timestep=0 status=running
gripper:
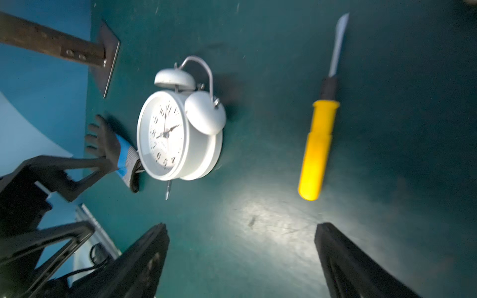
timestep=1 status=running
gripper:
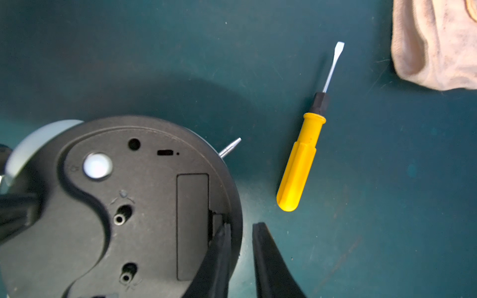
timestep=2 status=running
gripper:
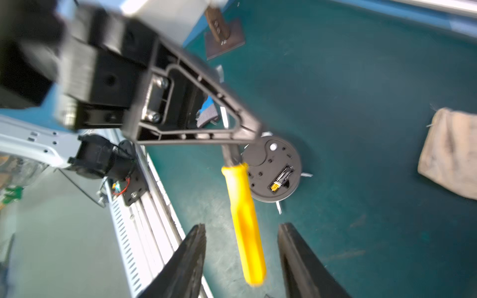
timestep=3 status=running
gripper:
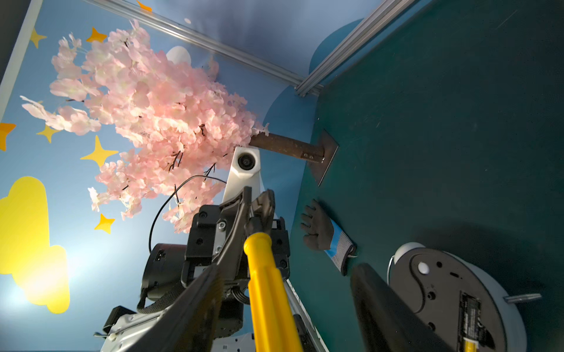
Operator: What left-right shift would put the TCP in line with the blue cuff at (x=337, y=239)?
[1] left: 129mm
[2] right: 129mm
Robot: 2
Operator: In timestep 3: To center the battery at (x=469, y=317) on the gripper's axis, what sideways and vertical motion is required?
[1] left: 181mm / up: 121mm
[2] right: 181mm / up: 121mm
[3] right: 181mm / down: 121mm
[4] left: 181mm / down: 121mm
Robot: 3
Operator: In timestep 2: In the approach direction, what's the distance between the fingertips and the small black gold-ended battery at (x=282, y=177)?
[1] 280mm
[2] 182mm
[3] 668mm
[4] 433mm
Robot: 2
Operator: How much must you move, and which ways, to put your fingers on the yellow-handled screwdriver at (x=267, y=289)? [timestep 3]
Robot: left: 7mm / down: 1mm / back: 4mm
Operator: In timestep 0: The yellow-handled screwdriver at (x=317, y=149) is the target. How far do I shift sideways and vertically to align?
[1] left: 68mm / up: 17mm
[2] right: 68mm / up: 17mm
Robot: 2
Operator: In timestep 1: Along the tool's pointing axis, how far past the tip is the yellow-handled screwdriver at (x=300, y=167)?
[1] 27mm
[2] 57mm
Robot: 2
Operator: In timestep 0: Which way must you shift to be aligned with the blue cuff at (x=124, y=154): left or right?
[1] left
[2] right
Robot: 1
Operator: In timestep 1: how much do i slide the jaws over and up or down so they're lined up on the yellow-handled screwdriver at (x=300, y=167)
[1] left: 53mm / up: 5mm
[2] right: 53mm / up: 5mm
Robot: 2
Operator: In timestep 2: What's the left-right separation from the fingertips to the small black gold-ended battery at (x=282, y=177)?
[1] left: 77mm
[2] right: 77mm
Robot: 2
